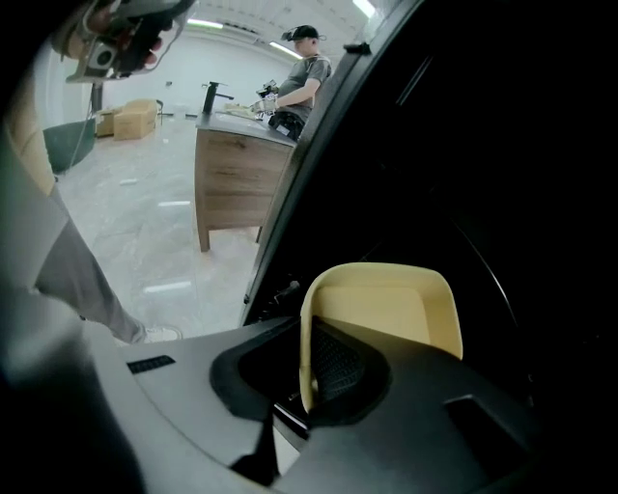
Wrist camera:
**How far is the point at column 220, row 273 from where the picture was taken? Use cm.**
84.5 cm

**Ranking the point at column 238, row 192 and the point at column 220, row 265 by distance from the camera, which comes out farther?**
the point at column 220, row 265

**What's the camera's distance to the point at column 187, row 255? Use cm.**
80.0 cm

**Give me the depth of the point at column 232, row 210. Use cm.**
76.5 cm

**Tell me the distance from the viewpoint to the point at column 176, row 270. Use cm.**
70.6 cm

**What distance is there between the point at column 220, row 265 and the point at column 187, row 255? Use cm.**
23.6 cm

